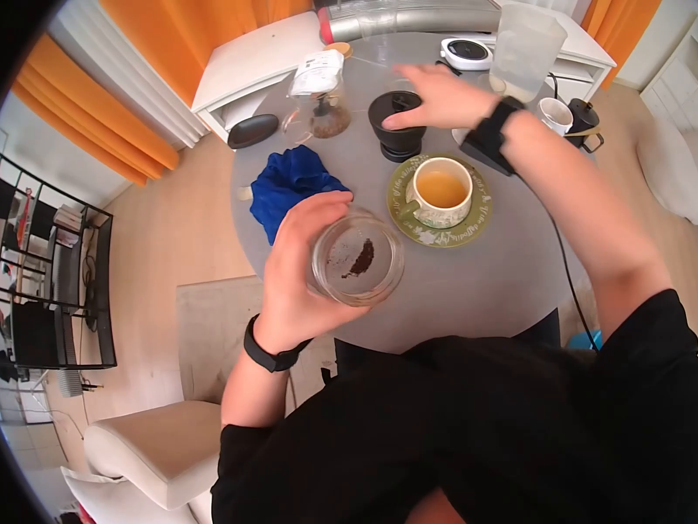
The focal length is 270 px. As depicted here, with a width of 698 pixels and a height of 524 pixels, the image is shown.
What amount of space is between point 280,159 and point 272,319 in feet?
0.98

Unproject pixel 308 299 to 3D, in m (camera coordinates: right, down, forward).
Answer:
(-0.033, 0.030, 0.215)

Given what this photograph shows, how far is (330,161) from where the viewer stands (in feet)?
1.56

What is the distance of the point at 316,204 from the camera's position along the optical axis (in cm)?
20.8

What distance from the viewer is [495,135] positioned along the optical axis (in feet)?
0.68

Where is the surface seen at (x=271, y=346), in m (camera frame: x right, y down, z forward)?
(-0.076, 0.080, 0.244)

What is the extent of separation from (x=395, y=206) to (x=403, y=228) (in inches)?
1.52

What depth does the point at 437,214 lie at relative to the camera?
352 mm

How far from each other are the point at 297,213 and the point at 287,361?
0.15 metres

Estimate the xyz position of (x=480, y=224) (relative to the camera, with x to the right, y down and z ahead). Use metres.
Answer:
(0.196, -0.058, 0.368)

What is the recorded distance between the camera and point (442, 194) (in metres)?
0.38

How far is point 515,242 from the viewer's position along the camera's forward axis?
37.8cm

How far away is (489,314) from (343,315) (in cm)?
25.1

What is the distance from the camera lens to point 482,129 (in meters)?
0.22

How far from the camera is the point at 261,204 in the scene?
400 millimetres

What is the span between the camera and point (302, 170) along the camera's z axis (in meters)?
0.41
